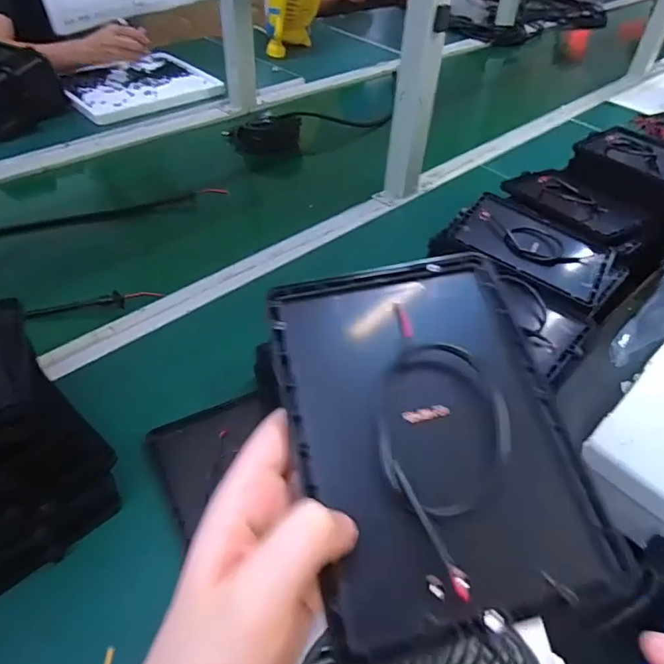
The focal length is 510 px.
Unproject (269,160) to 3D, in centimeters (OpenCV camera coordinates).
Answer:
(-12.2, -33.8, 100.8)

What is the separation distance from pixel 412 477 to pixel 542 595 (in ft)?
0.207

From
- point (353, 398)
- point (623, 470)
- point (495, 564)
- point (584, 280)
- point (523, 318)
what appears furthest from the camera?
point (584, 280)

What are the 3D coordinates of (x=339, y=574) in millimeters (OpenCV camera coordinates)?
(3, 89, 187)

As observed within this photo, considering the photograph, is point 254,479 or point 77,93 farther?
point 77,93

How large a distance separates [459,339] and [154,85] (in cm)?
109.3

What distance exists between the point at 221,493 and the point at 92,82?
46.69 inches

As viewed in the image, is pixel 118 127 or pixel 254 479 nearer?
pixel 254 479

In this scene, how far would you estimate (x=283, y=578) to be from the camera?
0.164m

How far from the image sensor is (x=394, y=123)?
77.7 cm

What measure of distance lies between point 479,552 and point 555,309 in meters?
0.356

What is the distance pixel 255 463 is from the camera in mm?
203

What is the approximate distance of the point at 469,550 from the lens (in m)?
0.195

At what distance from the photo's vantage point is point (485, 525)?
202 mm

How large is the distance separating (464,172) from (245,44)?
50.8 centimetres

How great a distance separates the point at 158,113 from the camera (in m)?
1.077

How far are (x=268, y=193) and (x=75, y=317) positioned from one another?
528 mm

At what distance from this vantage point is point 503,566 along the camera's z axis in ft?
0.634

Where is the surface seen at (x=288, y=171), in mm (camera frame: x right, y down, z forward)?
(-87, -321, 1019)

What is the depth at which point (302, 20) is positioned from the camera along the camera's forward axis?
1.357 metres

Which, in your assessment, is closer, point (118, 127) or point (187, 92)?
point (118, 127)

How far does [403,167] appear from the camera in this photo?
0.806m

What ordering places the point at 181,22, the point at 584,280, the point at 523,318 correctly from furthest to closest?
the point at 181,22, the point at 584,280, the point at 523,318
